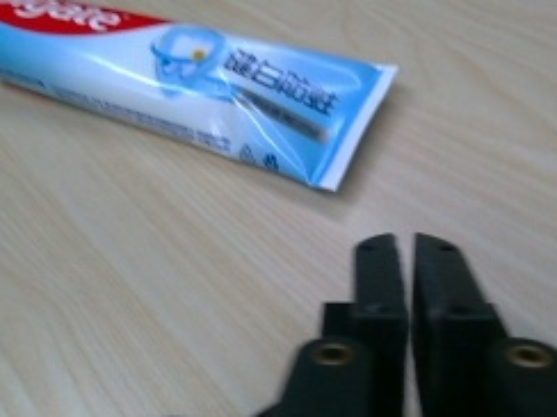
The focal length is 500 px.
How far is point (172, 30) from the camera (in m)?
0.186
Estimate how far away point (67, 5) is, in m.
0.196
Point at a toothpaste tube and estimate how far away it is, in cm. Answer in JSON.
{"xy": [270, 103], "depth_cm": 17.3}
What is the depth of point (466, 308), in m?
0.075
